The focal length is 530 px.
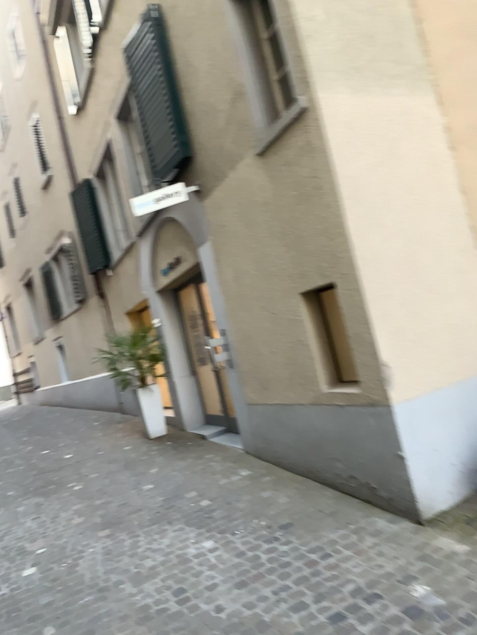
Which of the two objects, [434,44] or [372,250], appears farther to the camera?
[434,44]

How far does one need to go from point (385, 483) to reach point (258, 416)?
5.66 ft

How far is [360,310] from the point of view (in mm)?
3309

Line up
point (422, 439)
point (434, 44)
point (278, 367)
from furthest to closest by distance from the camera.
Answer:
1. point (278, 367)
2. point (434, 44)
3. point (422, 439)

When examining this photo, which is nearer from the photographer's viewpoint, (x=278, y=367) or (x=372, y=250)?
(x=372, y=250)

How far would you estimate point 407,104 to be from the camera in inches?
144

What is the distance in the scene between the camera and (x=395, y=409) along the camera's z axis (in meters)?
3.22

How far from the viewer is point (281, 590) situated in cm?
276

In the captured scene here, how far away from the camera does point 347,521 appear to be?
134 inches

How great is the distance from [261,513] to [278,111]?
294 centimetres

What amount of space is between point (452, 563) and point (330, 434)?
4.48ft

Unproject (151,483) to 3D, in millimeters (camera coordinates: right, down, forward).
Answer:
(-821, 1572, 4996)

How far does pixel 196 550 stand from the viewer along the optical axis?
11.1ft

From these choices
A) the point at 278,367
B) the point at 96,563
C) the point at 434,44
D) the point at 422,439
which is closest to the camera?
the point at 422,439

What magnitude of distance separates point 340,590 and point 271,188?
272 centimetres

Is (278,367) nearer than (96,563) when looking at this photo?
No

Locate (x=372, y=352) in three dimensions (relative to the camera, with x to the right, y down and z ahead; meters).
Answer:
(0.82, 0.23, 3.29)

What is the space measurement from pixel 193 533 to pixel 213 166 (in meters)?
3.11

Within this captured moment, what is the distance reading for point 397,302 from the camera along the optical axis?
3352mm

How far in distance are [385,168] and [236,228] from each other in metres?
1.58

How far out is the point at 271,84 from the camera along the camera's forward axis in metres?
4.08

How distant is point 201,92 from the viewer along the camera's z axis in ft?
15.9

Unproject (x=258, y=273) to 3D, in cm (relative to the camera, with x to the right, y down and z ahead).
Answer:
(16, -36, 448)
